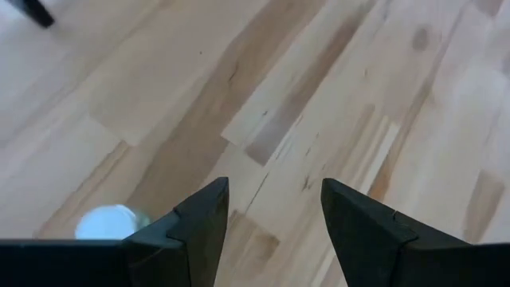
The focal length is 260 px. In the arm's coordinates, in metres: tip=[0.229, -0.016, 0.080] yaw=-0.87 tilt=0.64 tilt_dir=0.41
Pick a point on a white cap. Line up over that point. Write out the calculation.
White cap: at (111, 222)
Where the gripper would land: (244, 201)
Error right in the image ≈ -0.074 m
Error up in the image ≈ -0.013 m
Image right, in the arm's axes = (cos(yaw), sin(yaw)) = (cos(-0.87), sin(-0.87)) = (0.645, -0.764)
Image up, in the arm's axes = (-sin(yaw), cos(yaw)) = (0.764, 0.645)
Move = error right × image right + error up × image up = -0.074 × (0.645, -0.764) + (-0.013) × (0.764, 0.645) = (-0.058, 0.048) m
Goal = tip + move = (0.229, -0.016) + (-0.058, 0.048) = (0.171, 0.032) m
Length of the move = √((-0.058)² + 0.048²) = 0.075 m
Lined up before the move (within 0.02 m)? 0.075 ≥ 0.02, so no
